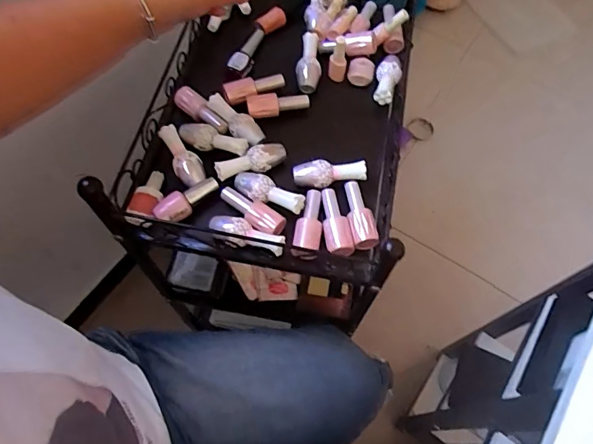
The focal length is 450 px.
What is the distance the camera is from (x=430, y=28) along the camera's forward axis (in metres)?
1.507

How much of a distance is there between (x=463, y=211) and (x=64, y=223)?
3.361 ft

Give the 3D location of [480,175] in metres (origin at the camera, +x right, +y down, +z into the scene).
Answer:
(0.524, -0.132, 1.270)

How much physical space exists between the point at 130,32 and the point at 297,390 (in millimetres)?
465

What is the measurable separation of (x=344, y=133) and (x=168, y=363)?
402 mm

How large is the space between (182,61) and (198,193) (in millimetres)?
219

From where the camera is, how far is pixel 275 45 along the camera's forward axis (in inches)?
29.26

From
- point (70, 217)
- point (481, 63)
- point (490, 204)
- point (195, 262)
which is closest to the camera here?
point (195, 262)

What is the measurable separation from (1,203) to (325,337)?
0.570 m

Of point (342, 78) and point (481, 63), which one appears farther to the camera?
point (481, 63)

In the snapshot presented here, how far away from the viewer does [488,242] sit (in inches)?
51.30

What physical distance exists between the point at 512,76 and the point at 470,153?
454 mm

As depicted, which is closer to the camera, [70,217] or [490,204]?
[70,217]

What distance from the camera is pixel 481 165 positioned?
1.269 metres

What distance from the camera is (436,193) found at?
1314 mm

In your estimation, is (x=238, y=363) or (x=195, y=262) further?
(x=195, y=262)

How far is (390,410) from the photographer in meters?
1.114

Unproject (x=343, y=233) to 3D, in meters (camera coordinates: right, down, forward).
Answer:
(0.055, 0.014, 0.524)

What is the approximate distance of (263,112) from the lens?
624mm

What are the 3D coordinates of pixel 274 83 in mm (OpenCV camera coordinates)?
(-31, -195, 635)

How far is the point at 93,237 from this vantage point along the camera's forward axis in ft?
3.377

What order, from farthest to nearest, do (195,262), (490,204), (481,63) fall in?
(481,63) → (490,204) → (195,262)

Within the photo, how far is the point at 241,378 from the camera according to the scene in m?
0.573
